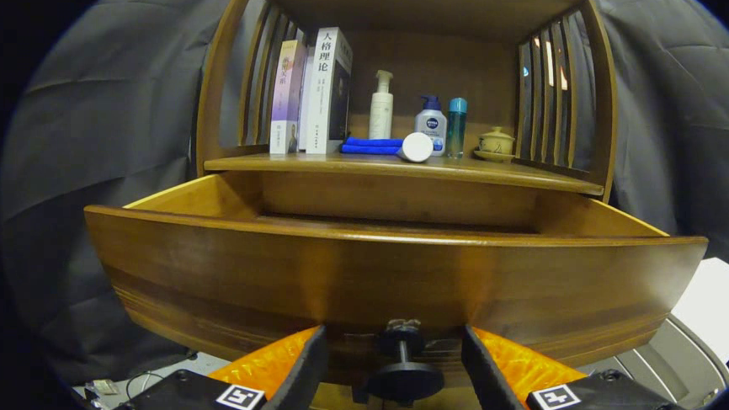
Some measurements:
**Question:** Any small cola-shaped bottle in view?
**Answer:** nope

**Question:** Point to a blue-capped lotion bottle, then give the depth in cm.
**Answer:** (433, 123), 49.5 cm

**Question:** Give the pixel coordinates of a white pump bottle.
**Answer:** (381, 106)

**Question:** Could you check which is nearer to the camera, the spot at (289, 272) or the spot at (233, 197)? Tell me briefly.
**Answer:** The spot at (289, 272) is nearer.

